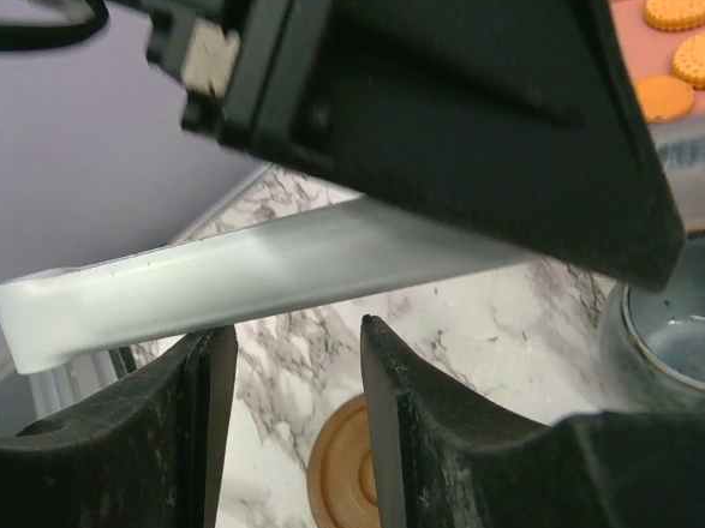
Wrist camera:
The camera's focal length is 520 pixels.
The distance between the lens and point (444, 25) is 3.2 inches.
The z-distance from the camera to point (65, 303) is 4.3 inches.
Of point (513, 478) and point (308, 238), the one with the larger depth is point (308, 238).
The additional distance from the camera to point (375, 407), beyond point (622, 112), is 1.0 inches.
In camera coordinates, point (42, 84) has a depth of 16.0 inches.
